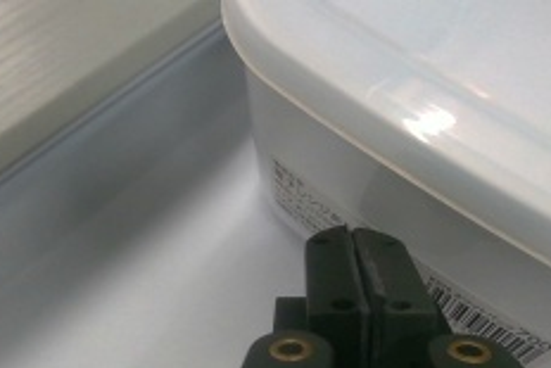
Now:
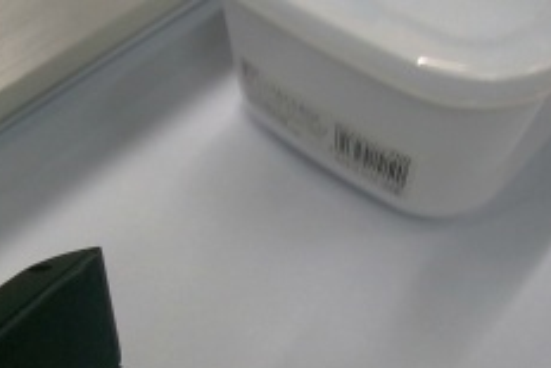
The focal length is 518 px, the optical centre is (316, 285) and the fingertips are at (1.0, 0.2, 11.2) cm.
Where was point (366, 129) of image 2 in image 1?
[485, 299]
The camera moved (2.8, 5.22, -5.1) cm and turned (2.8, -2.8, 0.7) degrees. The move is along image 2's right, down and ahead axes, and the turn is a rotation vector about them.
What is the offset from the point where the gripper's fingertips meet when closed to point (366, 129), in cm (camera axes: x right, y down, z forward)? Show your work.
Match in image 1: (485, 299)
Lens distortion: small
Without the rotation = (485, 299) rotated by (-2.8, 2.8, -0.7) degrees = (514, 323)
Parallax in y = 323 - 129 = 194 px
Pixels from centre = 323 - 285 = 38 px
Depth = (focal length · move down - pixels from centre · move ahead) / parallax = (518 · 5.22 - 38 · (-5.1)) / 194 = (2703.96 - (-193.8)) / 194 = 2897.76 / 194 = 14.9 cm
Right of the camera = (x - centre x) · depth / focal length = (366 - 316) · 14.9 / 518 = 1.4 cm
Down from the camera = (y - centre y) · depth / focal length = (129 - 285) · 14.9 / 518 = -4.5 cm
Offset = (right, down, depth) - fingertips = (1.4, -4.5, 14.9) - (1.0, 0.2, 11.2) = (0.4, -4.7, 3.7) cm
Between the fingers? no
